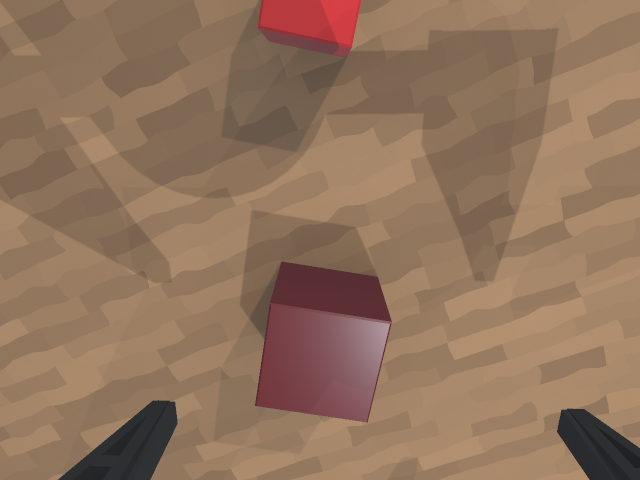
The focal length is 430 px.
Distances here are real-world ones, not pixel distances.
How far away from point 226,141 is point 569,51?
4.62 inches

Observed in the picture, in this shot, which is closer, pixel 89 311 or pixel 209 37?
pixel 209 37

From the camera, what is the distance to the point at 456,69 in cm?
14.2

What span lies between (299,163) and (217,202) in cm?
3.3

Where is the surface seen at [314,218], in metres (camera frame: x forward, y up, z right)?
(0.157, 0.008, -0.002)

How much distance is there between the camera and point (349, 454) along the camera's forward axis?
189mm

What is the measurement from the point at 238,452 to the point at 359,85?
16.0cm

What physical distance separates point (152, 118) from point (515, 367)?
168 millimetres

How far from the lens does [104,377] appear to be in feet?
0.58

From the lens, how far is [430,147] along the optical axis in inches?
5.88

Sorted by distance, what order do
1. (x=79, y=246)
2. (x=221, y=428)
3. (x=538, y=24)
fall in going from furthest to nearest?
(x=221, y=428) → (x=79, y=246) → (x=538, y=24)

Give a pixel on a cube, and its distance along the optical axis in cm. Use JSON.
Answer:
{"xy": [323, 342], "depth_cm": 13.0}

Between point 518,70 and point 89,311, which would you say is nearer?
point 518,70

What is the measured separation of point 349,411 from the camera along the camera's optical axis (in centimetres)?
13.8

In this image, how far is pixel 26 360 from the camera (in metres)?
0.18

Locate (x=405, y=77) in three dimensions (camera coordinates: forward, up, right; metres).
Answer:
(0.143, 0.054, 0.028)

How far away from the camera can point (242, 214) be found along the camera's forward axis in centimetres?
15.7

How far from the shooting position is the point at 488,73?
0.14m
